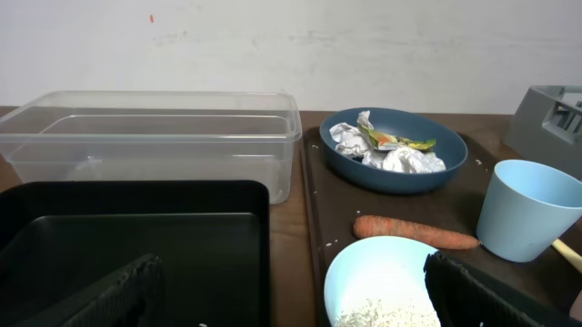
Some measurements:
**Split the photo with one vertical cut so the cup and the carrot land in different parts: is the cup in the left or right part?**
right

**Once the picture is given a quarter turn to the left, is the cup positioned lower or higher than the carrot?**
higher

